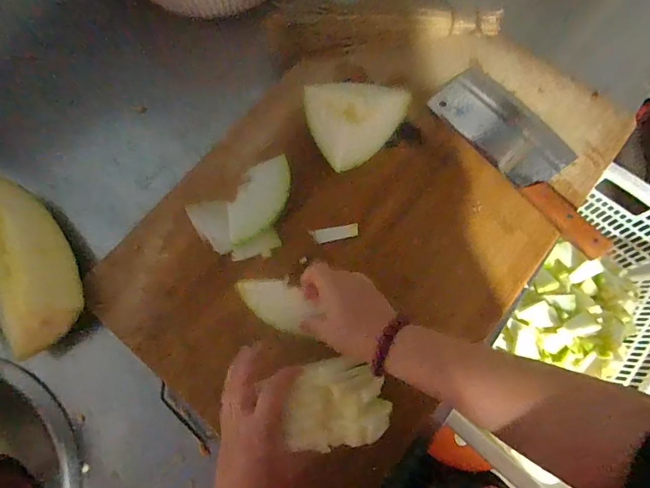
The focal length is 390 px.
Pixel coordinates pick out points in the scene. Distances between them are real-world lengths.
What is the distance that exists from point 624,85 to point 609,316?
481mm

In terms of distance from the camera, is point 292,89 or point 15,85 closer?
point 292,89

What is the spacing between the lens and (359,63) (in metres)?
0.57

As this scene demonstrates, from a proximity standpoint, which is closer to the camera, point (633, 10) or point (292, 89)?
point (292, 89)

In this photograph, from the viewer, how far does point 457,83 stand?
56.2cm

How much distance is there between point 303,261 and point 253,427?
196 millimetres

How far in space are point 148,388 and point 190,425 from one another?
0.07 metres

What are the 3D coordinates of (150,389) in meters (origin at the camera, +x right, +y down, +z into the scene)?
(-0.218, 0.181, 0.491)

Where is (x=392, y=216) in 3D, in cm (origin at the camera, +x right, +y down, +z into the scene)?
(8.8, -3.6, 51.1)

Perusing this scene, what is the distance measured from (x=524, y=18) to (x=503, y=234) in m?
0.62

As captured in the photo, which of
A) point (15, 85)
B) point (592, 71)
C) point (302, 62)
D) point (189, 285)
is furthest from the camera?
point (592, 71)

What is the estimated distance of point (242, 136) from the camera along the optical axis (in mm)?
538

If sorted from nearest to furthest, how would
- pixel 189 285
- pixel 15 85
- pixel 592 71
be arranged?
1. pixel 189 285
2. pixel 15 85
3. pixel 592 71

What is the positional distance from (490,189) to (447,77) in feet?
0.58

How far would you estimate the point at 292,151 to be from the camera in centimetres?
53.4

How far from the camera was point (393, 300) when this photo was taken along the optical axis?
484 millimetres

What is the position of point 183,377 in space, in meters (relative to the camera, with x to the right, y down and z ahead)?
(-0.170, 0.161, 0.475)

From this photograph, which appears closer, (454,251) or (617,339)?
(454,251)

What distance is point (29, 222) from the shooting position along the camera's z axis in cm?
48.9

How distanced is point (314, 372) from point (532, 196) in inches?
13.93

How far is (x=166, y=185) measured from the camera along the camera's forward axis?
1.818ft

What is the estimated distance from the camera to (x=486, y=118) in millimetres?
548

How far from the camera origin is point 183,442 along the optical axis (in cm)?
46.9
